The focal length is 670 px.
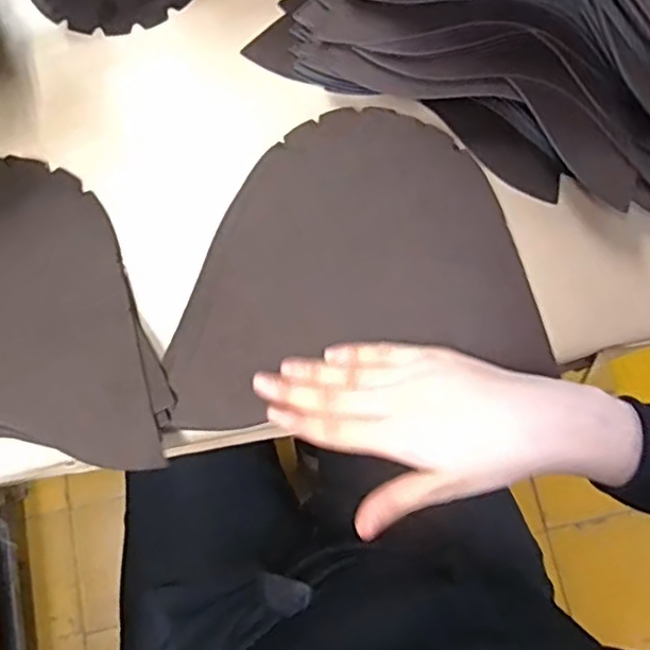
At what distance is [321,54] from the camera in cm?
46.2

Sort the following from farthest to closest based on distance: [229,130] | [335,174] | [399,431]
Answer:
[229,130] → [335,174] → [399,431]

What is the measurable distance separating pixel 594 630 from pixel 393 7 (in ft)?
3.46

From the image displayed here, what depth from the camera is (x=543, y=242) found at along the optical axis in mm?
496

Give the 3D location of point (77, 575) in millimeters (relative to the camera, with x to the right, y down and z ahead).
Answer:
(-405, 402, 1092)

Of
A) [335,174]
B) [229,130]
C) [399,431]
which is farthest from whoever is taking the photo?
[229,130]

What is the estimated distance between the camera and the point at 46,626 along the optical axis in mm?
1066

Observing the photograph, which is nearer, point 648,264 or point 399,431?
point 399,431

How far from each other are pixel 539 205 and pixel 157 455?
318 millimetres

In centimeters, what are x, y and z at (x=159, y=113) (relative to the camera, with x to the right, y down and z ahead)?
(-12.6, -16.2, 48.7)

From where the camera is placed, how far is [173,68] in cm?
49.0

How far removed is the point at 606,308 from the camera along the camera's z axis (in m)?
0.49

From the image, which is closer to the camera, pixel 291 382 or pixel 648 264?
pixel 291 382

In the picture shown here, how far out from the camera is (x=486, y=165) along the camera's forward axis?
0.50 meters

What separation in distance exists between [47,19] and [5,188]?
0.14 metres

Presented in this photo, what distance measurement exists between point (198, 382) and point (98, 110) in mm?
227

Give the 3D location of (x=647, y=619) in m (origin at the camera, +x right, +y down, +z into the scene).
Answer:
(0.496, 0.452, 1.130)

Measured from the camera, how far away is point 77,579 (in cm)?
109.1

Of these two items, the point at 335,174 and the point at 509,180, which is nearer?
the point at 335,174

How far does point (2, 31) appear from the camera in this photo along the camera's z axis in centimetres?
48.0

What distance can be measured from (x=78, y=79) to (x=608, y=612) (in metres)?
1.12

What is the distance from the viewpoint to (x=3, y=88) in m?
0.47

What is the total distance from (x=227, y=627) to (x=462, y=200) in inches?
13.69
